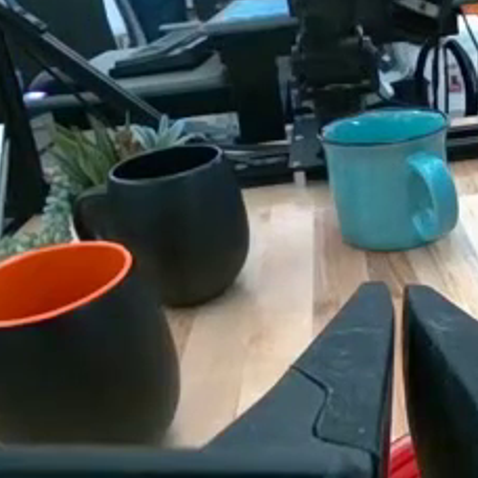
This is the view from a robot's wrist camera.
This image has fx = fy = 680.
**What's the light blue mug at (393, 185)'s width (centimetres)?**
approx. 10 centimetres

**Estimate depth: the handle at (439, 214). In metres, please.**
approx. 0.54 metres

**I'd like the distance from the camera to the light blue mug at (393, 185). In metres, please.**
approx. 0.54 metres

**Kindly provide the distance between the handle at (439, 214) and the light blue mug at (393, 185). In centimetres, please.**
approx. 4 centimetres

